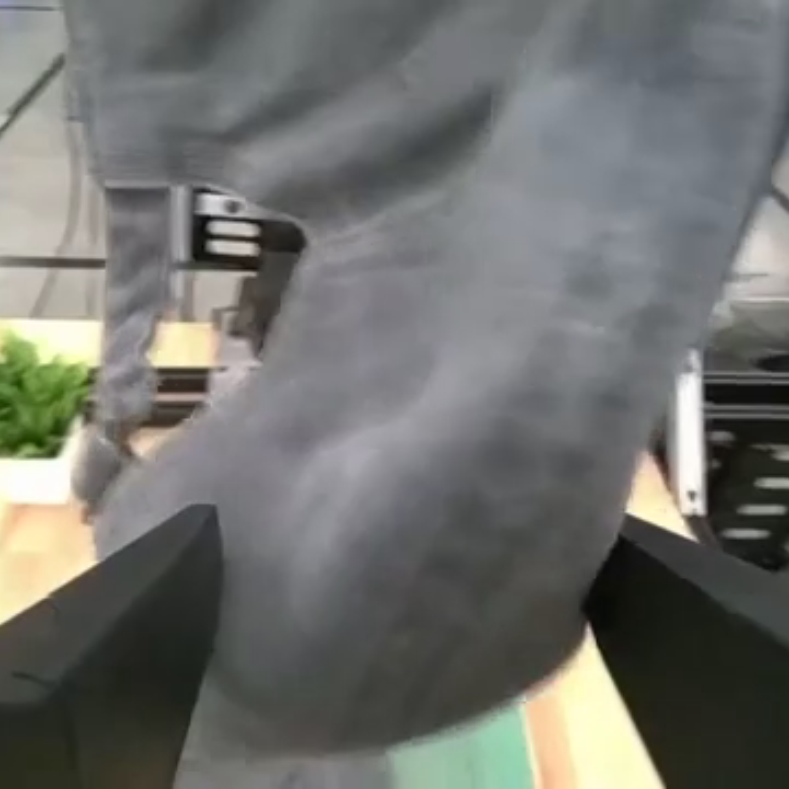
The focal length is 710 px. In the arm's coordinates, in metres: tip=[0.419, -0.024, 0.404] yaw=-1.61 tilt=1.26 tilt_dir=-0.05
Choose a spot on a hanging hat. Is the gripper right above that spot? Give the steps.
Hanging hat: pixel (448, 349)
Spot straight below the gripper: (387, 525)
Error right in the image ≈ 0.005 m
Error up in the image ≈ 0.001 m
Image right, in the arm's axes = (cos(yaw), sin(yaw)) = (cos(-1.61), sin(-1.61)) = (-0.039, -0.999)
Image up, in the arm's axes = (-sin(yaw), cos(yaw)) = (0.999, -0.039)
Move = error right * image right + error up * image up = 0.005 * (-0.039, -0.999) + 0.001 * (0.999, -0.039) = (0.001, -0.005) m
New position = tip + move = (0.419, -0.024) + (0.001, -0.005) = (0.420, -0.029) m
Distance to move = sqrt(0.001^2 + (-0.005)^2) = 0.005 m
Lined up (within 0.02 m)? 0.005 < 0.02, so yes
